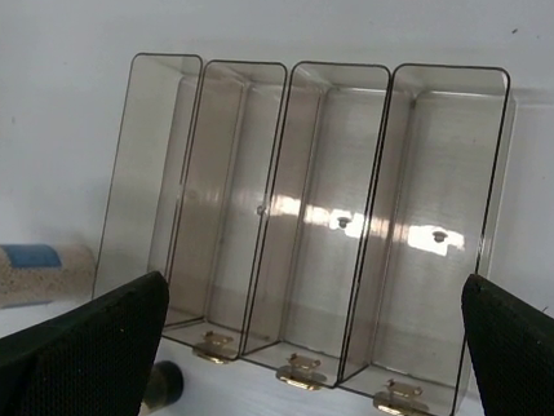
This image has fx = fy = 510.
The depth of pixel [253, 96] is 18 in.
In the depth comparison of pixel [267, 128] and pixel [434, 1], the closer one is pixel [434, 1].
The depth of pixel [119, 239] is 21 in.
